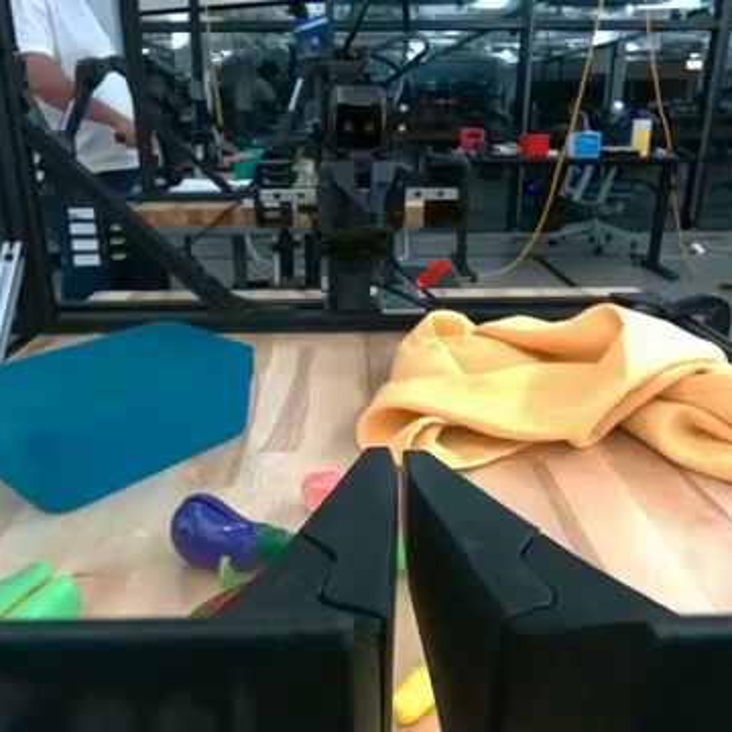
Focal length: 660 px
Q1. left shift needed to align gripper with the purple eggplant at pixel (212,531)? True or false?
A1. True.

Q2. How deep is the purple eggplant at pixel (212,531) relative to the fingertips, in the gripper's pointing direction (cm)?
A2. 20.8 centimetres.

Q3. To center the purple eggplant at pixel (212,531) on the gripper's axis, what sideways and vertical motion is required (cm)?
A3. Left by 8.6 centimetres / down by 15.6 centimetres.

